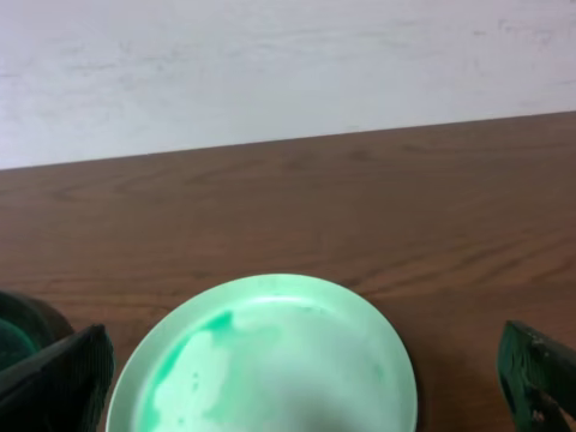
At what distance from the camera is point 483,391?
24.9 centimetres

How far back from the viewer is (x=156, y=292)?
361 millimetres

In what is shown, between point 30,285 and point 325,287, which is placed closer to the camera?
point 325,287

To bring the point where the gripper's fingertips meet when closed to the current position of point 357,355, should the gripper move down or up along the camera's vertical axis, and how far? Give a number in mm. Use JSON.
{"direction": "down", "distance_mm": 63}

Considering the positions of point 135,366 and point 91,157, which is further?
point 91,157

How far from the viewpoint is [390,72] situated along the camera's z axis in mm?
560

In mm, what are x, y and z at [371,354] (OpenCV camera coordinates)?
(58, 96, 267)

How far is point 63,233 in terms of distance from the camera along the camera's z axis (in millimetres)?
459

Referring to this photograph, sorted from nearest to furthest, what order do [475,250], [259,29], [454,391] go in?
1. [454,391]
2. [475,250]
3. [259,29]

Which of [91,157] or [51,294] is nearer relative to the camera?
[51,294]

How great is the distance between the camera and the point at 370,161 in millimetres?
532

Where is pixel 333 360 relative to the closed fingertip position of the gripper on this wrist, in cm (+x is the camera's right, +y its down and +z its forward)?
(2.9, 6.7, 17.7)

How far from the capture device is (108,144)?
0.606 meters

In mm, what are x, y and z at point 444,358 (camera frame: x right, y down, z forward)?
(111, 101, 272)

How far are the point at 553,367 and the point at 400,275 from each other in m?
0.279

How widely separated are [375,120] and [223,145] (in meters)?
0.239

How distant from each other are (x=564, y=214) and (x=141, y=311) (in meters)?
0.427

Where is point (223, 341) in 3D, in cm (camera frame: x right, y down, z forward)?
(-4.8, 9.4, 29.4)

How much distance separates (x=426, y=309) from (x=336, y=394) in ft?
0.350

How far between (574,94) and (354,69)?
1.147 feet

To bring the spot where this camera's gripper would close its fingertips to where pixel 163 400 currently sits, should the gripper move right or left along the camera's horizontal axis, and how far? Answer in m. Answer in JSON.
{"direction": "left", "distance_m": 0.085}

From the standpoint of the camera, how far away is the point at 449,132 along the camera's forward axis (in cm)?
58.1

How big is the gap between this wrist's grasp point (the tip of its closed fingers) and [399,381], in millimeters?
178

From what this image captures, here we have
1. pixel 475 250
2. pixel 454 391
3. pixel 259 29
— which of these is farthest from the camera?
pixel 259 29

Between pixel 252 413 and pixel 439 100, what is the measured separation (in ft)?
1.703

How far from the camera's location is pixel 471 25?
1.731ft

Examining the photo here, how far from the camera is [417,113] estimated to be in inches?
23.46
